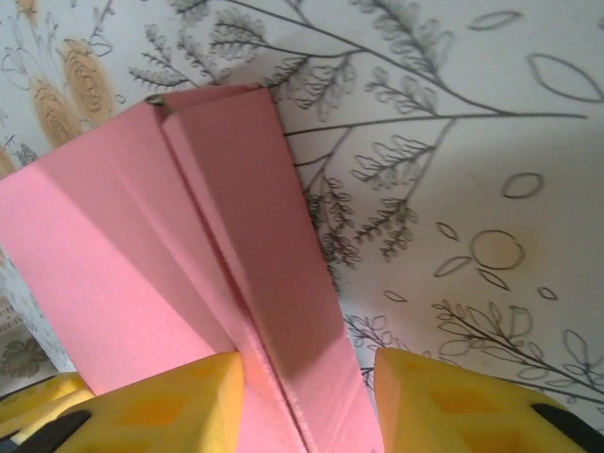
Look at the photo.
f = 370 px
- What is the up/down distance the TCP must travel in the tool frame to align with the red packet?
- 3.4 centimetres up
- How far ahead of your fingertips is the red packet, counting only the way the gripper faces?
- 0.6 centimetres
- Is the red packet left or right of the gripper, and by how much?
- 3.5 centimetres left
